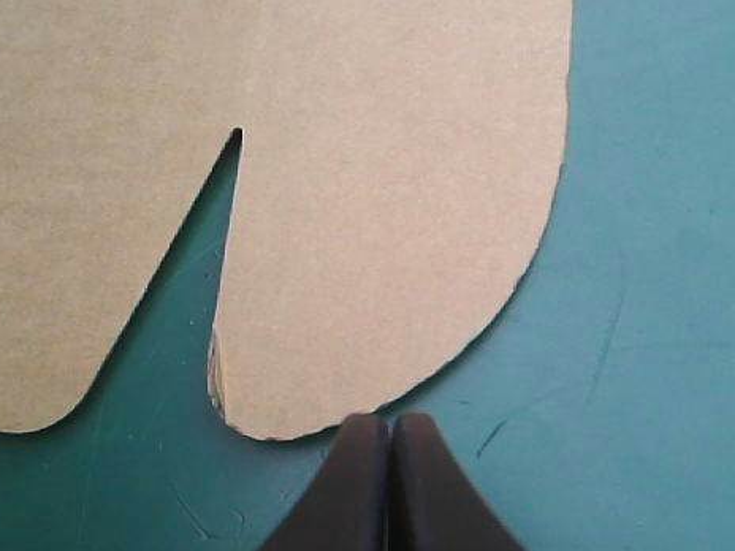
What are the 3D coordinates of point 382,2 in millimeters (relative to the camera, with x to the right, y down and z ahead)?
(5, -87, 248)

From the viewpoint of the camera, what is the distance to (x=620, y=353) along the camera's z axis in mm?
208

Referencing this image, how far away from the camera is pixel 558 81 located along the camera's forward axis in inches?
9.22

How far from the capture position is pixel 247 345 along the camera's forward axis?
8.44 inches

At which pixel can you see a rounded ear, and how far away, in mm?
[396, 236], 221 mm

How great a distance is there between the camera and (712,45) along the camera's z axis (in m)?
0.237

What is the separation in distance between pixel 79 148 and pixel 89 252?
35mm

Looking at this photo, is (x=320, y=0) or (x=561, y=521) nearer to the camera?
(x=561, y=521)

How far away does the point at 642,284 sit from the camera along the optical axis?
21.4 centimetres

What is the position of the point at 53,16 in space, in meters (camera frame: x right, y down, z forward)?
(-0.102, -0.084, 0.257)

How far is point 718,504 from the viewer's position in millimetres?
194

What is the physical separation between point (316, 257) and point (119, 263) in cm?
5.6

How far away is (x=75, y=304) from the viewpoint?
0.222m

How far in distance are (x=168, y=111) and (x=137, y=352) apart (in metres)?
0.075

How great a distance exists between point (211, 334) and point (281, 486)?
46 millimetres

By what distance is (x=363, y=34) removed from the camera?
9.63 inches
